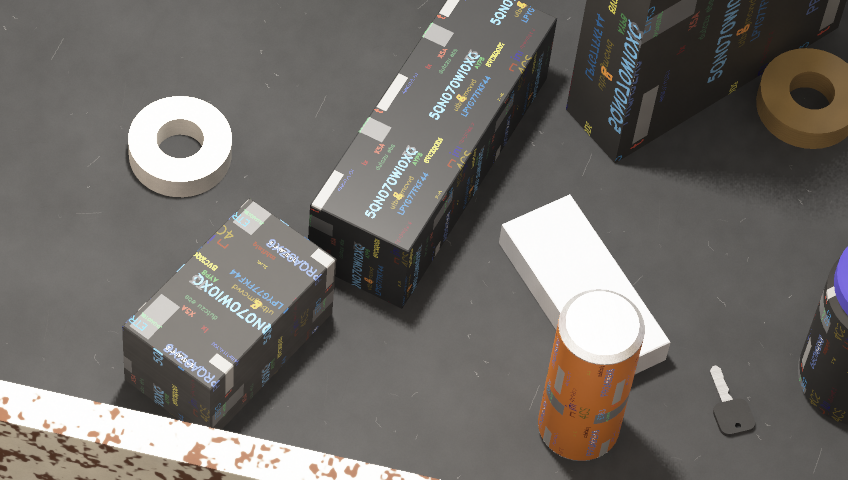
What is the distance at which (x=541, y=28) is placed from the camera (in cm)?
194.8

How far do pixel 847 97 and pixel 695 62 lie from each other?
128mm

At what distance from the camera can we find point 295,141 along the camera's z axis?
6.478ft

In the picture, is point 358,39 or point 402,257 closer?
point 402,257

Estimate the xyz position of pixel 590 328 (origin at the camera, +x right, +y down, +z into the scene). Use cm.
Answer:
(10.1, 5.4, 175.5)

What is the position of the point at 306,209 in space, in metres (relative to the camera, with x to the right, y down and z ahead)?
(-0.079, -0.021, 1.946)

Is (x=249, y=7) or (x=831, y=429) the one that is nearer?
(x=831, y=429)

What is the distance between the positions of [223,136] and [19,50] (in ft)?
0.540

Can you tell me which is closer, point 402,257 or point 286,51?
point 402,257

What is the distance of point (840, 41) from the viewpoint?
6.726ft

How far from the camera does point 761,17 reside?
1.955m

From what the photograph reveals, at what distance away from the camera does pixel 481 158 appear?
1.929 m

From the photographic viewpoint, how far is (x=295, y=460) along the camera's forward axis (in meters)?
1.311

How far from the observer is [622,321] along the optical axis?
1759 mm

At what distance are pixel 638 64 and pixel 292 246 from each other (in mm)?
256

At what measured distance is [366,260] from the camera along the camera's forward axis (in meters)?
1.882

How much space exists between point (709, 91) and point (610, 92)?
9.3 cm
